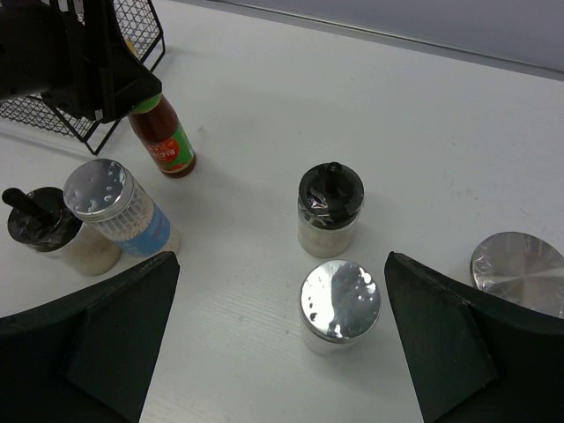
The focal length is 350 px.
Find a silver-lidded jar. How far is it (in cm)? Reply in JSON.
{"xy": [339, 304], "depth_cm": 24.1}
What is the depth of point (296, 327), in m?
0.38
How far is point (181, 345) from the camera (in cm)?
37.5
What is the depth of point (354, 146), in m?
0.47
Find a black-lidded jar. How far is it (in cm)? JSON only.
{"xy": [329, 207], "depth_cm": 31.7}
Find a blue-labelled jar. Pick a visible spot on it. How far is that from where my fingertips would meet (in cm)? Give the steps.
Where the fingertips would meet: pixel (279, 259), depth ≈ 14.9 cm
Blue-labelled jar: pixel (115, 207), depth ≈ 29.5 cm
Forward = object depth - fingertip depth = 29.5 - 14.9 = 14.6 cm
Right of the fingertips ≈ -14.0 cm
Down from the fingertips ≈ -2.3 cm
Distance = √(forward² + right² + down²) = √(14.6² + (-14.0)² + (-2.3)²) = 20.4 cm
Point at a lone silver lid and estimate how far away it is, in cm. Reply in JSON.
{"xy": [517, 273], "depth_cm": 23.5}
